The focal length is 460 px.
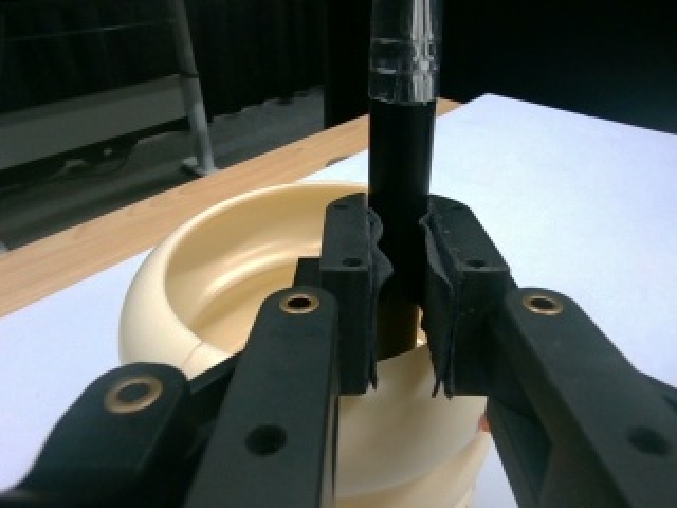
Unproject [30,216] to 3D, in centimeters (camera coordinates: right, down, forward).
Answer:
(-104.8, -12.6, 162.0)

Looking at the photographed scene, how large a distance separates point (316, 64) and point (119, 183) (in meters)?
1.38

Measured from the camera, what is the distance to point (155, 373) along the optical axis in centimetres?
6.4

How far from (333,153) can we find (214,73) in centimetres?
196.2

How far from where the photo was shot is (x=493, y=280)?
77 mm

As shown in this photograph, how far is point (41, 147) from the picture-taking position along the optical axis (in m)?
1.45

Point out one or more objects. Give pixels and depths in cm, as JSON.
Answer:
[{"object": "upright black pen", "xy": [400, 180], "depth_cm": 9.7}, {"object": "holder", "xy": [221, 286], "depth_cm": 15.4}]

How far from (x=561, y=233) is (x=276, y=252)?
231 mm

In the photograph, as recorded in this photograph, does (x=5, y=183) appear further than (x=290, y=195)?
Yes

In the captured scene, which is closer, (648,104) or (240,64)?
(648,104)

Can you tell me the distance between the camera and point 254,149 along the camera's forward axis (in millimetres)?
2093

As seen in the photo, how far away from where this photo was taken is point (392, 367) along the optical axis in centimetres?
8.3

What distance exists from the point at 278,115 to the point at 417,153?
8.234 feet

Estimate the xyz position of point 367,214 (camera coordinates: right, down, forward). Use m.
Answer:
(0.006, -0.009, 0.100)

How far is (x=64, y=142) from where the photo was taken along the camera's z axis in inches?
58.84

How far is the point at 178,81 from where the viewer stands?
1680 mm

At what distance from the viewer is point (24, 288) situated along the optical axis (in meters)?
0.29

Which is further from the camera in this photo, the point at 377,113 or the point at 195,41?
the point at 195,41
